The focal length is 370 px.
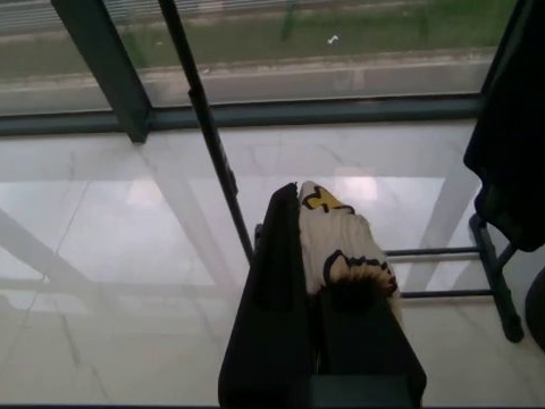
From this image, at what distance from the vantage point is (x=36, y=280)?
1.25m

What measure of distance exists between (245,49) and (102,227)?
82.6cm

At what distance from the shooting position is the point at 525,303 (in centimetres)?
102.9

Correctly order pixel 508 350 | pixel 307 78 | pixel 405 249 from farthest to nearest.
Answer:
pixel 307 78, pixel 405 249, pixel 508 350

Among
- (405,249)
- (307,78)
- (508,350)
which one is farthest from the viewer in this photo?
(307,78)

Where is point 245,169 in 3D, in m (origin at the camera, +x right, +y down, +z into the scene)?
(-0.103, -0.133, 1.420)

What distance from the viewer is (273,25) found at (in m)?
1.25

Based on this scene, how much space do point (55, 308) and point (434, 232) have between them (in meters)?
1.25

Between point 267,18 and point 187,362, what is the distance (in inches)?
43.76

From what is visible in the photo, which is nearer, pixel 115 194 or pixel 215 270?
pixel 215 270

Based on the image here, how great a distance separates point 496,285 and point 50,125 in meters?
1.76

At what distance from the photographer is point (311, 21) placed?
124.0 centimetres

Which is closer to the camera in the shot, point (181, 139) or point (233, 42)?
point (233, 42)

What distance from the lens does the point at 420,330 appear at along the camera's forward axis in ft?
3.40

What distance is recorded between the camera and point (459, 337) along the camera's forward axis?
1.02 metres

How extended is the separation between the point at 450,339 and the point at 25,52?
5.652 ft

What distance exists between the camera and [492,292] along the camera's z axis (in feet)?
3.46

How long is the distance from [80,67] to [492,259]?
156.9 centimetres

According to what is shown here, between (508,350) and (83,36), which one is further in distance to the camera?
(83,36)

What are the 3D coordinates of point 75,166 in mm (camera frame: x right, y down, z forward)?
(-814, -157, 1512)

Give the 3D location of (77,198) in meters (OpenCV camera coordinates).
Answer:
(-0.757, -0.024, 1.425)

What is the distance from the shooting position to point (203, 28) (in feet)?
4.17

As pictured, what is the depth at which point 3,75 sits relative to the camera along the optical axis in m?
1.44
